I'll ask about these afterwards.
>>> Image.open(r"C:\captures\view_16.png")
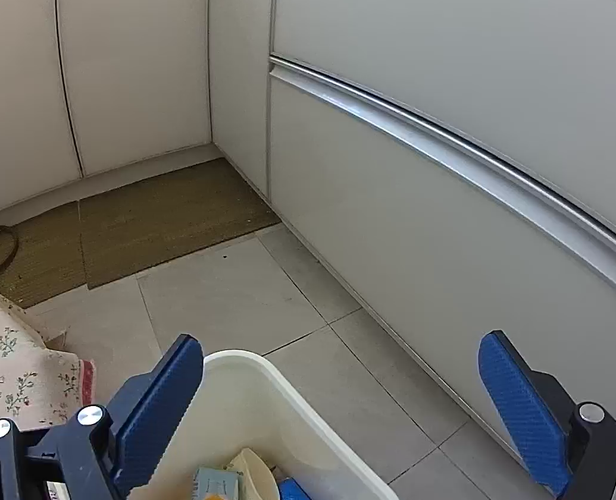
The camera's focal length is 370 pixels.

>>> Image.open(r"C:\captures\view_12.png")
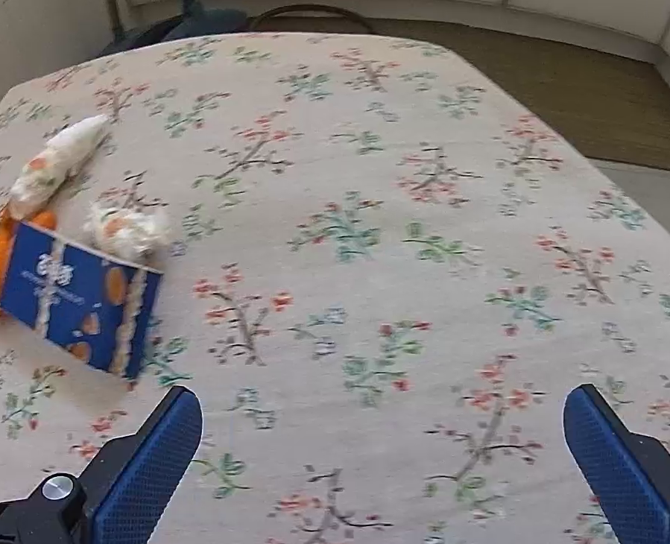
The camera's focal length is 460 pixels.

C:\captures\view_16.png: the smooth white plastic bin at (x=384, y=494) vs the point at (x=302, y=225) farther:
The point at (x=302, y=225)
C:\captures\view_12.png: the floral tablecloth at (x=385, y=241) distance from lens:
0.26 m
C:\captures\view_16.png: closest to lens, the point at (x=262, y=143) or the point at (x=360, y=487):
The point at (x=360, y=487)
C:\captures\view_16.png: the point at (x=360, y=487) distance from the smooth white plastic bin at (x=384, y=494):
0.03 m
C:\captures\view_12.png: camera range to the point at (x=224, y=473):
0.20 m
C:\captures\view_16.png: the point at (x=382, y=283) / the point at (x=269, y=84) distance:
0.41 m
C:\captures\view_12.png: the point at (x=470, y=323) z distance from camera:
0.23 m
